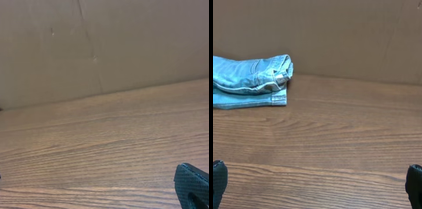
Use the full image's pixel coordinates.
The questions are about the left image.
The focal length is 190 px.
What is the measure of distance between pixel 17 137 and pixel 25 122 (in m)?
0.078

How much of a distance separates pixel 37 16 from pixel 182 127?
0.484 m

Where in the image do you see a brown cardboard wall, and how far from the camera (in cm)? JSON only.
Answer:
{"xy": [88, 47], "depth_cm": 57.0}

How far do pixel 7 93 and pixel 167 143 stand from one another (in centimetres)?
59.2

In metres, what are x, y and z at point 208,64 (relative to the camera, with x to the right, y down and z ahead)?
(0.301, -0.116, 0.577)

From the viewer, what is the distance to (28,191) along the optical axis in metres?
0.333

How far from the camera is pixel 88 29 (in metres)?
0.541

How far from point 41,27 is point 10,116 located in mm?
337

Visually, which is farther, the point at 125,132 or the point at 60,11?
the point at 60,11

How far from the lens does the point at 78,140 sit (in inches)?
17.55

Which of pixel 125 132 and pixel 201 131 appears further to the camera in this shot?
pixel 125 132

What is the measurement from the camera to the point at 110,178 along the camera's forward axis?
32.6cm

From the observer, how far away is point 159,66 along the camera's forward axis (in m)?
0.589

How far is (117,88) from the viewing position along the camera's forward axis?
0.640 metres

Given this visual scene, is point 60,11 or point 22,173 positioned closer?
point 22,173

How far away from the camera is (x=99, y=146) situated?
40.8 centimetres

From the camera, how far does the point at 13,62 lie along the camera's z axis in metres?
0.614

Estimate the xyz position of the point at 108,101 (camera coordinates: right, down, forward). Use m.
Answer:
(0.010, -0.010, 0.594)
